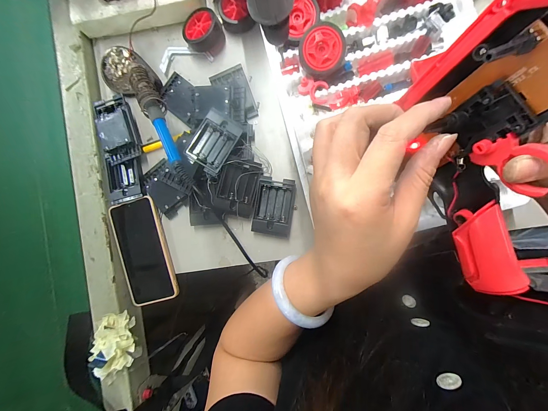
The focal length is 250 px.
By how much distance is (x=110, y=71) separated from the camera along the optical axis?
39.0 cm

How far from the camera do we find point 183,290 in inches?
26.35

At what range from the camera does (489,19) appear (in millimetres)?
128

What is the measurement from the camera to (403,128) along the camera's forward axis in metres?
0.13

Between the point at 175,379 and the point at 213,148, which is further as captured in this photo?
the point at 175,379

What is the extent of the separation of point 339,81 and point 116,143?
0.34m

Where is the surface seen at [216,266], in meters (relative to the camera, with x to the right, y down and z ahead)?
(-0.090, 0.096, 0.383)

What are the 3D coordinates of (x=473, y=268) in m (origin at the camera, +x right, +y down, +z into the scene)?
(0.147, 0.047, 0.182)

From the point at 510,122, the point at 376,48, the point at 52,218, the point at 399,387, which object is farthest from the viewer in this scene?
the point at 52,218

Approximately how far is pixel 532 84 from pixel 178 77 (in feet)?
1.34

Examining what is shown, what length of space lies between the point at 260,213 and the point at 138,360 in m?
0.31

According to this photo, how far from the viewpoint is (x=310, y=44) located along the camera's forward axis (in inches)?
12.06

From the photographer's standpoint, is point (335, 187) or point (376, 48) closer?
point (335, 187)

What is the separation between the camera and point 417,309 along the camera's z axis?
323 mm

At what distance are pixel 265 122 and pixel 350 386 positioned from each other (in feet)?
1.08

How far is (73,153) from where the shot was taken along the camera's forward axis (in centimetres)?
39.6

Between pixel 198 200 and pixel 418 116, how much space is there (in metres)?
0.30

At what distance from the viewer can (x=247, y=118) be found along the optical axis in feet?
1.20

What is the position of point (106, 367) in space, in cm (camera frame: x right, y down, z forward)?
(-24.3, 23.7, 35.9)

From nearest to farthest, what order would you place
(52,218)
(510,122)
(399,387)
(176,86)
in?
(510,122) < (399,387) < (176,86) < (52,218)

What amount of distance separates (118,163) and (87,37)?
218 mm

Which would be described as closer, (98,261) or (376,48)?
(376,48)

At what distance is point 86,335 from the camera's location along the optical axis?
1.349 feet
